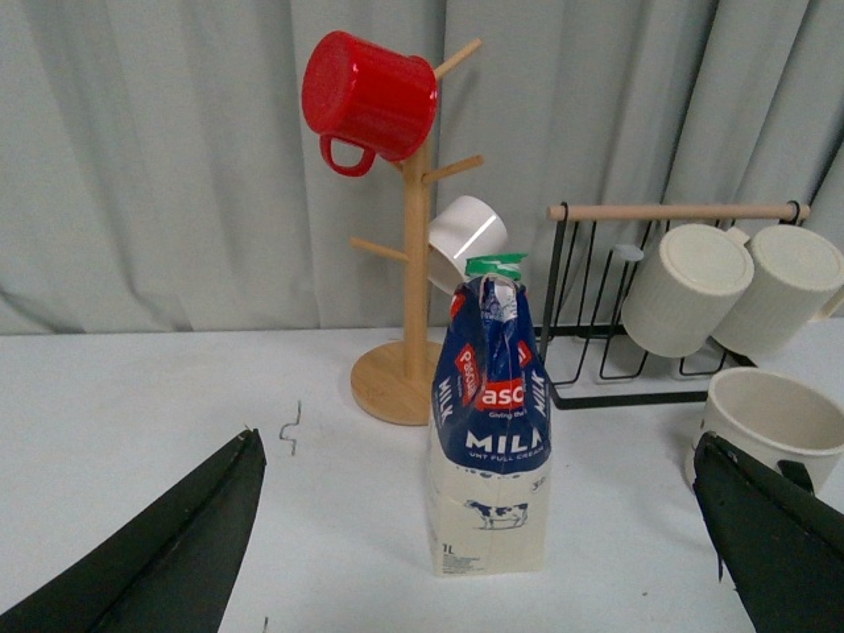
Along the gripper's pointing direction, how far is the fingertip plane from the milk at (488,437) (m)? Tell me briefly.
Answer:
Roughly 0.130 m.
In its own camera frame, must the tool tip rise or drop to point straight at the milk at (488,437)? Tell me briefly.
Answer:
Go down to aim at the milk at (488,437).
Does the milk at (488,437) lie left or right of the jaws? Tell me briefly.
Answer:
I'd say right.
